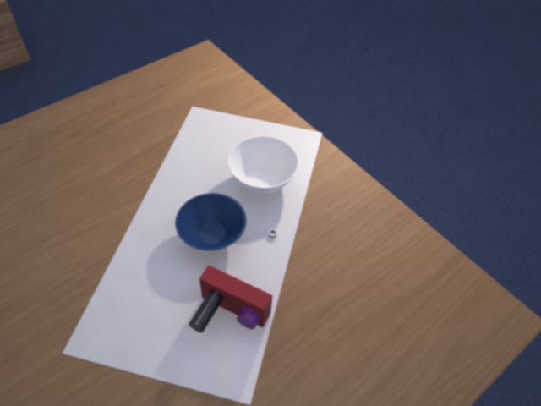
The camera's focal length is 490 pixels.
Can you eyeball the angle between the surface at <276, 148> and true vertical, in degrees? 26°
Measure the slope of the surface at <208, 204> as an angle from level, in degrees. 50°
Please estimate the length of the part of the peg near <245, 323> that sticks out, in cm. 1.9 cm
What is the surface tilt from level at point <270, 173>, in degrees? 1°
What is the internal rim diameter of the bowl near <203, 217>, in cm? 12.6 cm
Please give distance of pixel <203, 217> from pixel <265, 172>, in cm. 18.5 cm
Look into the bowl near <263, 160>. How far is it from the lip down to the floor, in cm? 6.2 cm
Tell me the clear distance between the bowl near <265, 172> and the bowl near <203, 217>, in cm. 3.7 cm
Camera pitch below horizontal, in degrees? 52°
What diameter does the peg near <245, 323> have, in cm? 3.6 cm
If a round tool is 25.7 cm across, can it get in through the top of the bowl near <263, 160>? no
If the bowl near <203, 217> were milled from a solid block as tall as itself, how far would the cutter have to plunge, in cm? 4.2 cm
